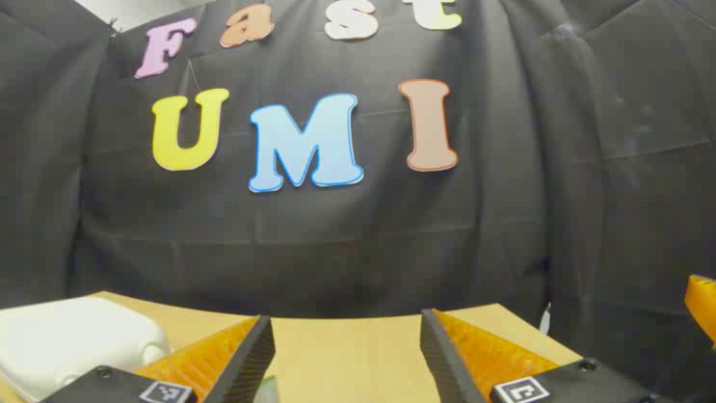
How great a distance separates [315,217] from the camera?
59.8cm

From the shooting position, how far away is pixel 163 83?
1.957 feet

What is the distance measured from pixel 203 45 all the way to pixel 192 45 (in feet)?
0.118

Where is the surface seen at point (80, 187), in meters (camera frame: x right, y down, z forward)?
(-0.745, -0.020, 0.579)

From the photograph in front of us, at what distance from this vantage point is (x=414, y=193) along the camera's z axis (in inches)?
23.76

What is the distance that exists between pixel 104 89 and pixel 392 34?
2.610 feet

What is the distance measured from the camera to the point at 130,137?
58.7 centimetres

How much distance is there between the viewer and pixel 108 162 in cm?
58.3

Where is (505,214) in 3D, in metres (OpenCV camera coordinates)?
(0.308, 0.036, 0.592)

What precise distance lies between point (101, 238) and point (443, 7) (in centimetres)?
109.4

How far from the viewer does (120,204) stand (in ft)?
1.914

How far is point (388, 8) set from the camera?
59.7 centimetres

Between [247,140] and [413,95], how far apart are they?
14.26 inches

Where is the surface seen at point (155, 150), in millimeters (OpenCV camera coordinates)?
(-467, -123, 593)

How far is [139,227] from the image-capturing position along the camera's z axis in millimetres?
585

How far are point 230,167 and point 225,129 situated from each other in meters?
0.094

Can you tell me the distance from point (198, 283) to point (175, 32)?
2.434ft

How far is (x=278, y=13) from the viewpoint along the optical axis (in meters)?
0.603
